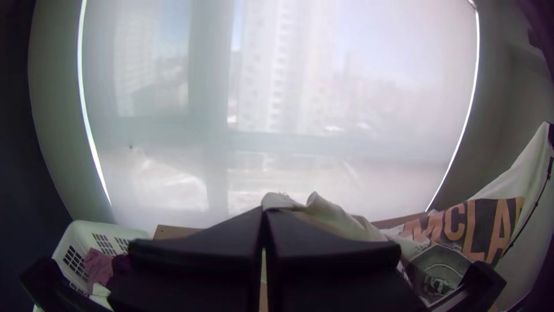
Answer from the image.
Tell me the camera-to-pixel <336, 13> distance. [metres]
0.477 m.

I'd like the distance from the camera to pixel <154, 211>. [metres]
0.772 m.

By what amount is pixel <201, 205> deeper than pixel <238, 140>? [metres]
0.112 m.

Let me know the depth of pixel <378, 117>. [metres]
0.657 m.

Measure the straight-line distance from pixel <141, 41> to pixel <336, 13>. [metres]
0.635 m.

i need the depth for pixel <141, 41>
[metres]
0.470 m.

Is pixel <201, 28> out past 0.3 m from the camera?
Yes.

